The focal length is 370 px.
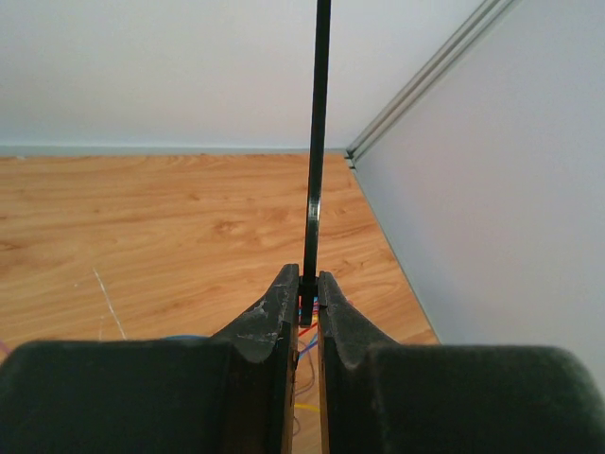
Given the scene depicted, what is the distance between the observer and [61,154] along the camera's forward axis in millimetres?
540

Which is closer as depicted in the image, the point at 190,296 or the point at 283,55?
the point at 190,296

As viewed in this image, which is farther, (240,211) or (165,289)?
(240,211)

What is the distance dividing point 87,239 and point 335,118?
532mm

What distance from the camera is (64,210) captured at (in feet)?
1.65

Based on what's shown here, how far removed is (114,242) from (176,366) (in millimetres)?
550

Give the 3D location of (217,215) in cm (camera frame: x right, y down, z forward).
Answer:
(-15.3, -2.6, 62.7)

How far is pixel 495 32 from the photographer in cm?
66.2

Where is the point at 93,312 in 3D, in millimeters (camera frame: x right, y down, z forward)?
(-271, 104, 461)

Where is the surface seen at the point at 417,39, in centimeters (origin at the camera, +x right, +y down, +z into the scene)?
(19.9, -34.9, 66.8)

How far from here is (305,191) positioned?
766 millimetres

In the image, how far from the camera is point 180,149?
0.66 meters

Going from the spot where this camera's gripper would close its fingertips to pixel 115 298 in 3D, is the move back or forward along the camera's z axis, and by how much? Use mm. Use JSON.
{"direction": "forward", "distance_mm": 333}

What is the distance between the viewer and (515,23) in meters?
0.64

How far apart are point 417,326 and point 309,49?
55.4 cm

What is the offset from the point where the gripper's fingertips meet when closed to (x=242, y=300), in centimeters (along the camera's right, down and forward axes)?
(-10.2, 9.0, 42.6)

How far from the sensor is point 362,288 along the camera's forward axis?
0.72 metres

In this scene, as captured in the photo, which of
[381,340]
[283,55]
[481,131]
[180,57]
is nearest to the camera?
[381,340]

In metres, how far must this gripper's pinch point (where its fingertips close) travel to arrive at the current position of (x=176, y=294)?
0.43

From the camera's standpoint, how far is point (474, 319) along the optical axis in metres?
0.77

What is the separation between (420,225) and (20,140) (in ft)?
2.45

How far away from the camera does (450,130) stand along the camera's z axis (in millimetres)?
752

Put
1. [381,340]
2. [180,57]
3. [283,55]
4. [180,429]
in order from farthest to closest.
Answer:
[283,55] > [180,57] > [381,340] > [180,429]

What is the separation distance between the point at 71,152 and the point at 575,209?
0.81 metres

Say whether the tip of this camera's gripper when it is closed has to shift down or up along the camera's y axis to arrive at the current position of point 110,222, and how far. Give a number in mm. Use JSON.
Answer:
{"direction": "up", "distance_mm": 29}

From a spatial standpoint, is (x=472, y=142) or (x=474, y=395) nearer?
(x=474, y=395)

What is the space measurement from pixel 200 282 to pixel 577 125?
25.39 inches
